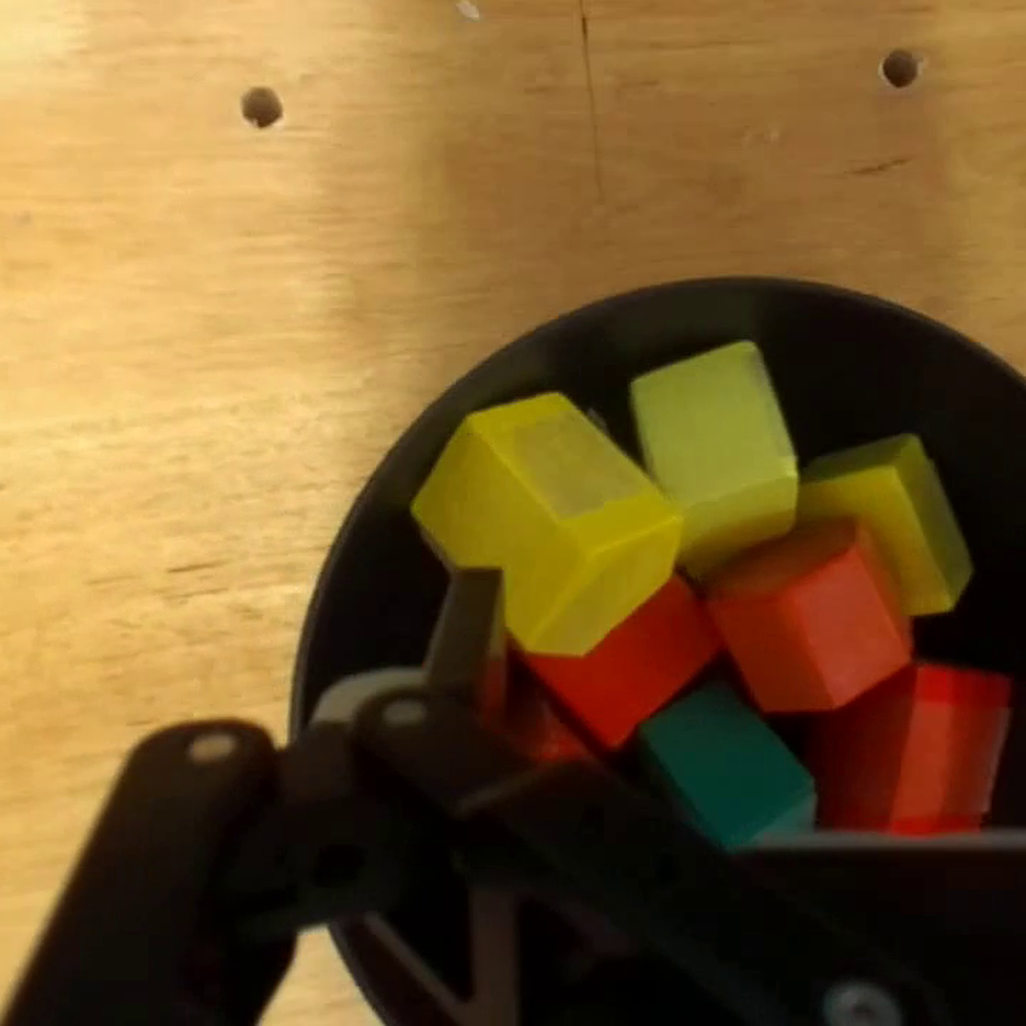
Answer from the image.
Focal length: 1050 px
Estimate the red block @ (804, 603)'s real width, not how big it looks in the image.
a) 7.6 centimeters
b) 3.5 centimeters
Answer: b
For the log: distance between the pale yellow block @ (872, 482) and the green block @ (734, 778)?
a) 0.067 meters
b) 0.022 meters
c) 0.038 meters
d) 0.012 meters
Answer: a
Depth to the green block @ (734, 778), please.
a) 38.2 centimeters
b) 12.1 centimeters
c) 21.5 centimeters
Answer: c
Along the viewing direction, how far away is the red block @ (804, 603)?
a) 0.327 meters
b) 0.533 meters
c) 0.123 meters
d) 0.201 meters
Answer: d
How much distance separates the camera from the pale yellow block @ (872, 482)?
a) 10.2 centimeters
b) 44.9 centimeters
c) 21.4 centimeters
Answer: c
